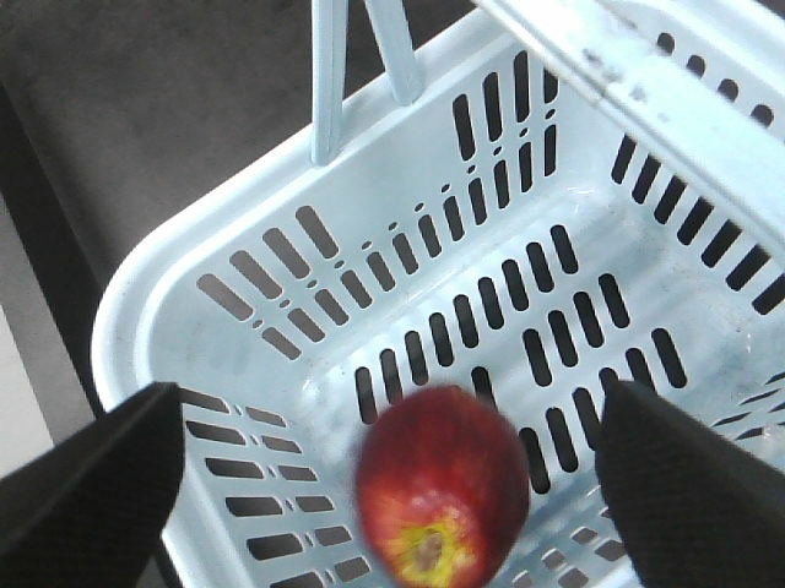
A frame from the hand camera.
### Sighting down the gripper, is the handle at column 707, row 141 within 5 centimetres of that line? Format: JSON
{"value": false}

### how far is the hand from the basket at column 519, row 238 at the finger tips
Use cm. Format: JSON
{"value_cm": 26.1}

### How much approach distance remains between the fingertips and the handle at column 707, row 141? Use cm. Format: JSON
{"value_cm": 2.9}

